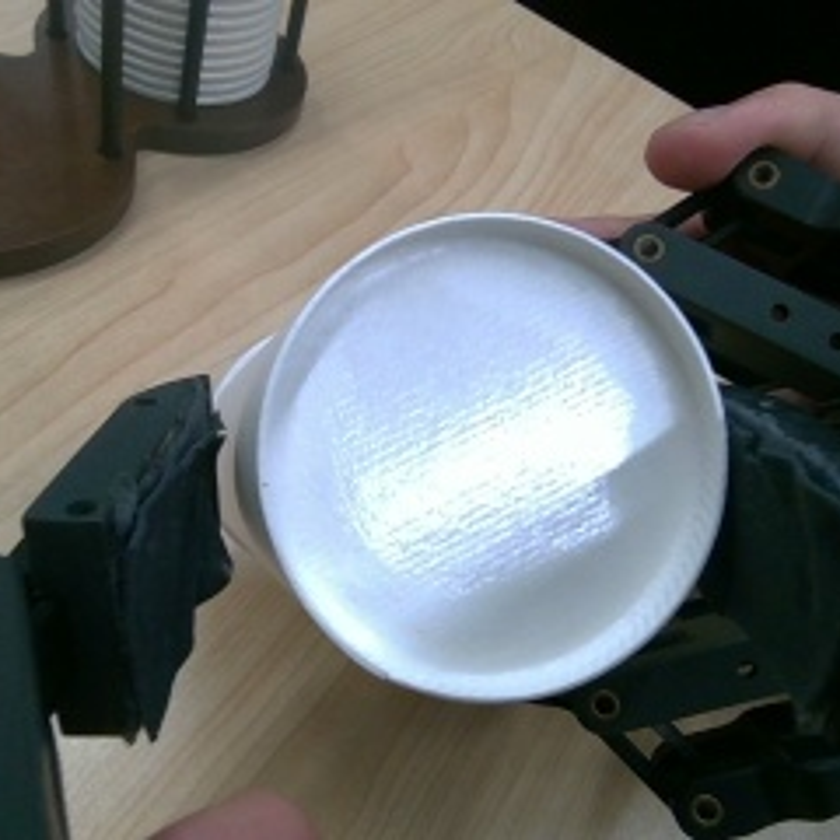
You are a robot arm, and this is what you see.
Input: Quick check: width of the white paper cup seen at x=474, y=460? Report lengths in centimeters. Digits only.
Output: 5.8
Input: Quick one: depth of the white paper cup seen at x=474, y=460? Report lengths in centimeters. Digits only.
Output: 9.4
